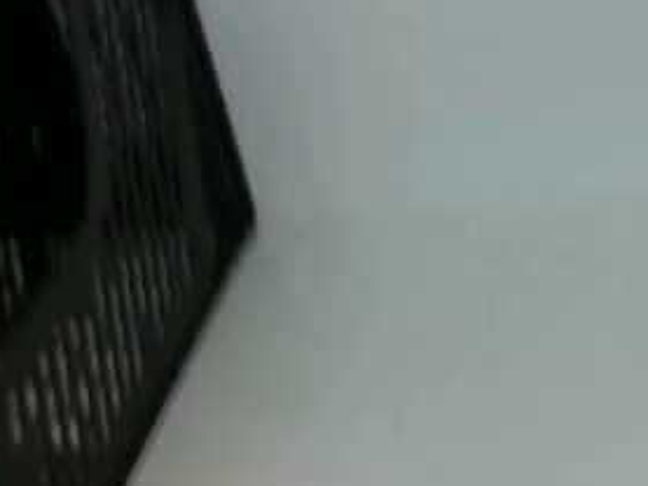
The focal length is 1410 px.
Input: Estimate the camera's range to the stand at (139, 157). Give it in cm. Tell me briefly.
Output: 59.2 cm or so.
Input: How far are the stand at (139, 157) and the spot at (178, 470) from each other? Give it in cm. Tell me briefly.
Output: Somewhere around 12.9 cm.
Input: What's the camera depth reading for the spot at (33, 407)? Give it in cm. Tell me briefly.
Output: Roughly 50.4 cm from the viewpoint.
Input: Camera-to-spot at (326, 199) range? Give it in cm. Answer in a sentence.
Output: It's roughly 70.3 cm from the lens.
